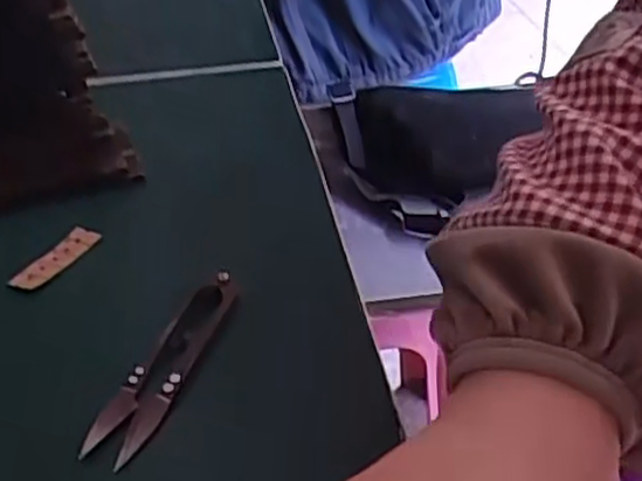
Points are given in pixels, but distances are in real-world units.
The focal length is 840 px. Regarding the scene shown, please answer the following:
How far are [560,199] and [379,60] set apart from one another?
892 mm

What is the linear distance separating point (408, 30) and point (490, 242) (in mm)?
906

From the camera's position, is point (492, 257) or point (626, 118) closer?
point (492, 257)

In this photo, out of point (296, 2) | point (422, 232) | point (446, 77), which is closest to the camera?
point (422, 232)

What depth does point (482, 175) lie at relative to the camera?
918 millimetres

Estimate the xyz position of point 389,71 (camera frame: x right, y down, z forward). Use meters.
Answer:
(0.097, -0.237, 1.170)

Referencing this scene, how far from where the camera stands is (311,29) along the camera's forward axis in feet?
3.571

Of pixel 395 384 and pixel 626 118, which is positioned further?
pixel 395 384

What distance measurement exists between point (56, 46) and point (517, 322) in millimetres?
328

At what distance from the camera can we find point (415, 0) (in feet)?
3.596

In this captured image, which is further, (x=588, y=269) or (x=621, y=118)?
(x=621, y=118)

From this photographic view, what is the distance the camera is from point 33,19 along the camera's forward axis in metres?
0.457

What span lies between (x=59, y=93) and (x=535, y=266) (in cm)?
32.4

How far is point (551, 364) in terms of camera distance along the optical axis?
245 mm

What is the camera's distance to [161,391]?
1.059ft

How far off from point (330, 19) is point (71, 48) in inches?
25.59

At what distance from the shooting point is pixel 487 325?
256 mm

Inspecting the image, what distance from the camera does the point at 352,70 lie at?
3.743 feet

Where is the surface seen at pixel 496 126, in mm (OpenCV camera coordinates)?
(194, -126, 915)

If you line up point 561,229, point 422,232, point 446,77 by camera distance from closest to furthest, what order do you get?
point 561,229 → point 422,232 → point 446,77

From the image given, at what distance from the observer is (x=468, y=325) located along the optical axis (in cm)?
26.1

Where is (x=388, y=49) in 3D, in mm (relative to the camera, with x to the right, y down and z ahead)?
(93, -260, 1136)

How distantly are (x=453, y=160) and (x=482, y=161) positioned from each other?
0.032m
